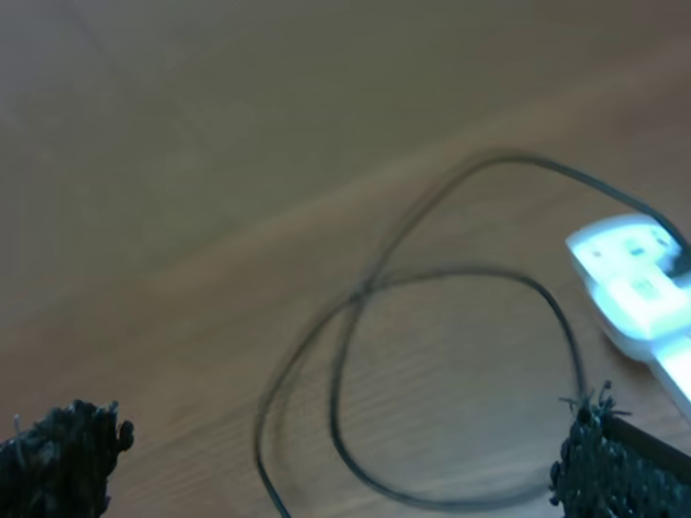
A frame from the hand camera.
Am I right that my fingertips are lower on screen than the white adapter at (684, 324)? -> Yes.
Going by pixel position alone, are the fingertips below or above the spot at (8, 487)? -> Above.
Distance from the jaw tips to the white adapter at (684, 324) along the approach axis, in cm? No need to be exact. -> Approximately 14 cm.
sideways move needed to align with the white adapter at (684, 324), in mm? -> 183 mm to the right.
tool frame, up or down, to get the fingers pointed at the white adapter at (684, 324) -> Down.
